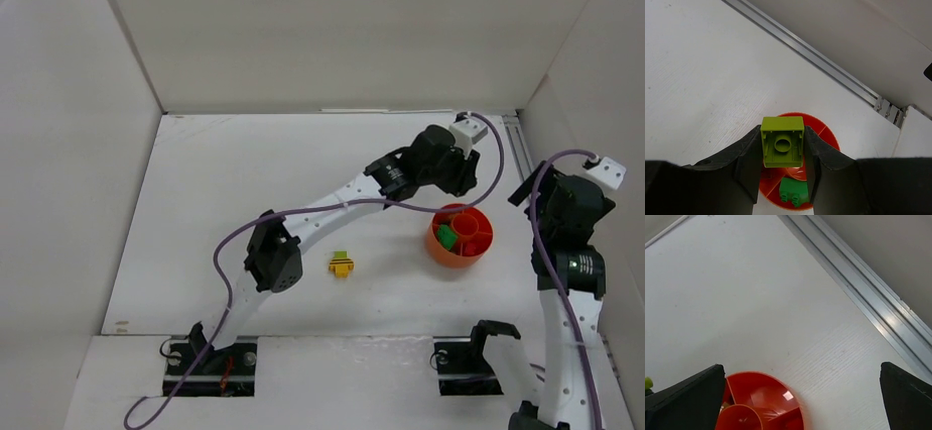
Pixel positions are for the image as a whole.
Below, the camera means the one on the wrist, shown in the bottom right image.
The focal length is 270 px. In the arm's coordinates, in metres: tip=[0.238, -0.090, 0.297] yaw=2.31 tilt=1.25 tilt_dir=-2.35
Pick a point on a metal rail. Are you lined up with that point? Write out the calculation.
Metal rail: at (864, 292)
Spot straight below the gripper: (839, 413)
Error right in the picture ≈ 0.053 m
Error up in the picture ≈ 0.208 m
Picture right, in the arm's axes = (cos(yaw), sin(yaw)) = (cos(2.31), sin(2.31)) = (-0.674, 0.739)
Picture up, in the arm's axes = (-sin(yaw), cos(yaw)) = (-0.739, -0.674)
Move = error right × picture right + error up × picture up = 0.053 × (-0.674, 0.739) + 0.208 × (-0.739, -0.674) = (-0.189, -0.101) m
New position = tip + move = (0.238, -0.090) + (-0.189, -0.101) = (0.049, -0.191) m
Distance to move = √((-0.189)² + (-0.101)²) = 0.214 m
Lined up (within 0.02 m)? 0.214 ≥ 0.02, so no
